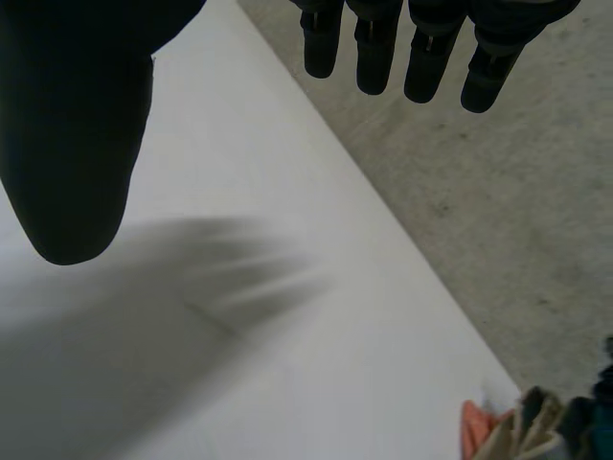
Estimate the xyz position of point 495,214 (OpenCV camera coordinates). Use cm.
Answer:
(30.2, -2.0, 59.1)

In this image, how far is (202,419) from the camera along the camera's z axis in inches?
6.58

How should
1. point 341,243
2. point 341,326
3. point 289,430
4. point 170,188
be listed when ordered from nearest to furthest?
point 289,430, point 170,188, point 341,326, point 341,243

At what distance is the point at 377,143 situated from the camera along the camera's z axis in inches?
26.70

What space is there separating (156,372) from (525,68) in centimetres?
63.7

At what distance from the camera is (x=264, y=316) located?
0.239 m

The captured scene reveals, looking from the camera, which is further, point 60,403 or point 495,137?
point 495,137

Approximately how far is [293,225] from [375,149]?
1.279 ft

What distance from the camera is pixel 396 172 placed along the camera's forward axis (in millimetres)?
665

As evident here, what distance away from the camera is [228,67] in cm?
48.0

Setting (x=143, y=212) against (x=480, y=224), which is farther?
(x=480, y=224)

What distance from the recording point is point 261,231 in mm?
298

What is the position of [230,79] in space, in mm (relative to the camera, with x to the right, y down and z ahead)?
(-89, -180, 457)

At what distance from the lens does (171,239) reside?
222 mm

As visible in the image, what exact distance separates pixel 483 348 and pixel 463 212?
8.44 inches

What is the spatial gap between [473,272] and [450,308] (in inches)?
3.12

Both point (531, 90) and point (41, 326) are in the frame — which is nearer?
point (41, 326)

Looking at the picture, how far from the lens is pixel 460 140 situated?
610mm

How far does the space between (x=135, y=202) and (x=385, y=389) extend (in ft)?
0.734

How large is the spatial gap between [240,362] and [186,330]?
0.116 feet

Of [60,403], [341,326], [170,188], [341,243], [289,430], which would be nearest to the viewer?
[60,403]

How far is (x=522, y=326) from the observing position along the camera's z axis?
581 mm

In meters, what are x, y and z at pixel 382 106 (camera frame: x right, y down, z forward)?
(0.141, -0.213, 0.670)
